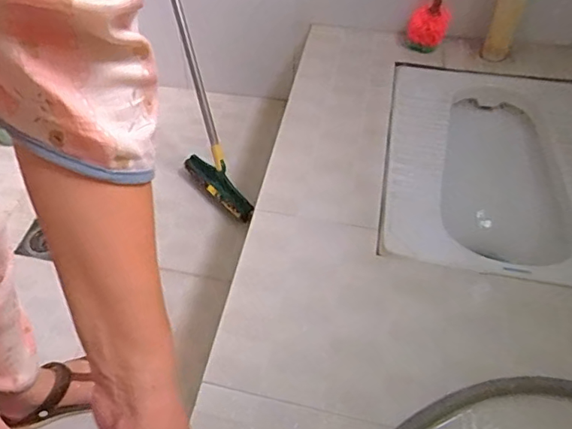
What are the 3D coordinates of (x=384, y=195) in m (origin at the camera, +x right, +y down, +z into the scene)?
(0.165, -0.032, 0.876)

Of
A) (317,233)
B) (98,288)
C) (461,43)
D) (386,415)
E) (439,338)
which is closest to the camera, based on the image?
(98,288)

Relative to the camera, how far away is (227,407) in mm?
616

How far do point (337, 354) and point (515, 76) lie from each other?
817 millimetres

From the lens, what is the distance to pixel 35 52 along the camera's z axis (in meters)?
0.245

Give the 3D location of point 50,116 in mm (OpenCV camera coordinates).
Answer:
(-128, -53, 262)

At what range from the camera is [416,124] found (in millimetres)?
1034

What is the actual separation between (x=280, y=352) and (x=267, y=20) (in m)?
1.030

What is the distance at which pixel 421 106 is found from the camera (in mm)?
1092

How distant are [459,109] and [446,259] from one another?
1.591 feet

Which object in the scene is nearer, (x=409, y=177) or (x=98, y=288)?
(x=98, y=288)

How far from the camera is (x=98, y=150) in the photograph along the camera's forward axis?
272mm

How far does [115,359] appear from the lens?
0.301m

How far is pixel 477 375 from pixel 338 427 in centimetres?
19.4

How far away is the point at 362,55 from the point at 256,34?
370 mm

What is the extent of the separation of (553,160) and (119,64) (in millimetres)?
931

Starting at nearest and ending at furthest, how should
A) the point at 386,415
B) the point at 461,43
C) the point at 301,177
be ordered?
the point at 386,415
the point at 301,177
the point at 461,43

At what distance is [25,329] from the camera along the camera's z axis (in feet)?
2.415

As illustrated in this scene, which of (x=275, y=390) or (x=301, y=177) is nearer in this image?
(x=275, y=390)

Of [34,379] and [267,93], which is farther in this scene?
[267,93]

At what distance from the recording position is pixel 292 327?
69.2cm

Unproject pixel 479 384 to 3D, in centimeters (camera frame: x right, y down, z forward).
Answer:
(24.3, 21.6, 66.0)

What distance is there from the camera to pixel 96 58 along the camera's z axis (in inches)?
10.40
